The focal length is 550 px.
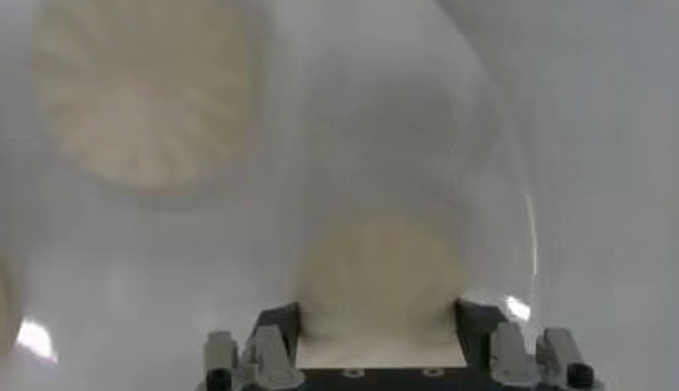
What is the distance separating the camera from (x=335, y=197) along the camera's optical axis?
243mm

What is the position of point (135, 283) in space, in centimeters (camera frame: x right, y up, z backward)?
(-8.3, -3.6, -22.9)

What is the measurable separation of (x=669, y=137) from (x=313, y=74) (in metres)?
0.197

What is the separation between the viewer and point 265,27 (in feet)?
0.725

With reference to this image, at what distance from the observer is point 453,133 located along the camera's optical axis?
0.797ft

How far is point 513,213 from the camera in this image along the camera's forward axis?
0.851 feet

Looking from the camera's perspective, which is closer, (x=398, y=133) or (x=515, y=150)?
(x=398, y=133)

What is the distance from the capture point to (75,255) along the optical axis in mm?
221

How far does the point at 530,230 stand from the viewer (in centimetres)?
26.8

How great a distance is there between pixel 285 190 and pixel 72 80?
9.1cm

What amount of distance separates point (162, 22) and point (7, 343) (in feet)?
0.447

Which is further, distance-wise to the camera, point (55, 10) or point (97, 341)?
point (97, 341)

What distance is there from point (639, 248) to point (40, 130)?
28.8 cm

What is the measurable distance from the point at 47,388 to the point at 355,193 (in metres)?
0.147

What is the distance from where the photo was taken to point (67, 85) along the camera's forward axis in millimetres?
209

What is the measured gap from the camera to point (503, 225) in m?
0.257

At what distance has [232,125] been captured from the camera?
22.5 centimetres

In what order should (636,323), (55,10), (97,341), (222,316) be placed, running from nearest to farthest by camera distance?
(55,10), (97,341), (222,316), (636,323)

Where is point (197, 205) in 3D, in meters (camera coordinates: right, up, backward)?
(-0.058, -0.004, -0.229)

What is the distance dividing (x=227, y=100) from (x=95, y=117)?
0.050 metres

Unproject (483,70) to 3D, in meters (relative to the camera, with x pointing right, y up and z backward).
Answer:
(0.069, 0.059, -0.259)

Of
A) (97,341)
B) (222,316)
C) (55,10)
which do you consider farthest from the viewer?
(222,316)
